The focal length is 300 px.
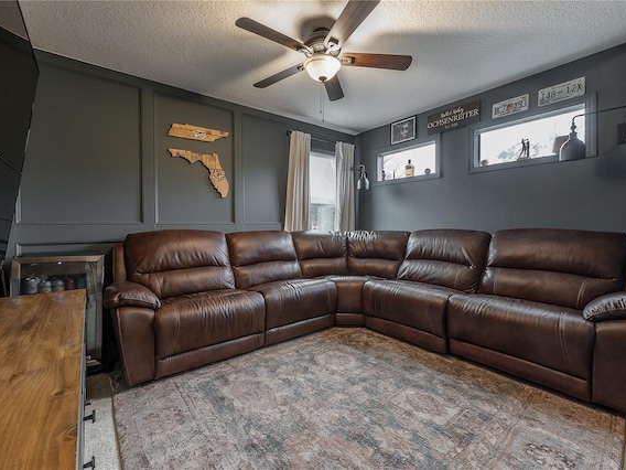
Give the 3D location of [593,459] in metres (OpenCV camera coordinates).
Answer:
(1.30, 1.04, 1.39)

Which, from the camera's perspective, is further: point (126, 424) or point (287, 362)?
point (287, 362)

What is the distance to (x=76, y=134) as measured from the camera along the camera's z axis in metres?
2.72

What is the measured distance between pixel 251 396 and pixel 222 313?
2.28 feet

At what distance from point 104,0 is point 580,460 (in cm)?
368

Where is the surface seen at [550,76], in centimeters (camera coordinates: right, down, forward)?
(227, -151, 287)

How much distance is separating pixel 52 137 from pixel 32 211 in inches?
26.0

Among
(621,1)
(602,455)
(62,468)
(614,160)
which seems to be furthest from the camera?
(614,160)

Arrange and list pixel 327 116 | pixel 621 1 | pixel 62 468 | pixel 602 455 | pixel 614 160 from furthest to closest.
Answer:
1. pixel 327 116
2. pixel 614 160
3. pixel 621 1
4. pixel 602 455
5. pixel 62 468

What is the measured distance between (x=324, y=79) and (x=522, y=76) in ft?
7.26

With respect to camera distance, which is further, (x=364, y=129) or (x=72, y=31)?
(x=364, y=129)

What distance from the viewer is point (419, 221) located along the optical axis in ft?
13.3

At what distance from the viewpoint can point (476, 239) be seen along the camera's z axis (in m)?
3.02

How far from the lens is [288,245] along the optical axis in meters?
3.64

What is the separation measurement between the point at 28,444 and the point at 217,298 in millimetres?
1956

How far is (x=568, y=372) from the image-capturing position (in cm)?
188

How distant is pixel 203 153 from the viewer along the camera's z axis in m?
3.46

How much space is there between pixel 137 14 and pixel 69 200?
1.69 m

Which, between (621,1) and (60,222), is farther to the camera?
(60,222)

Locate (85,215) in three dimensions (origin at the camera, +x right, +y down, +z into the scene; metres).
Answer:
(-2.12, -0.18, 2.79)

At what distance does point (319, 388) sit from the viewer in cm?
201

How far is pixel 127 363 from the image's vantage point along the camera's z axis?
2000 millimetres

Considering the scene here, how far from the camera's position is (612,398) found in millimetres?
1711
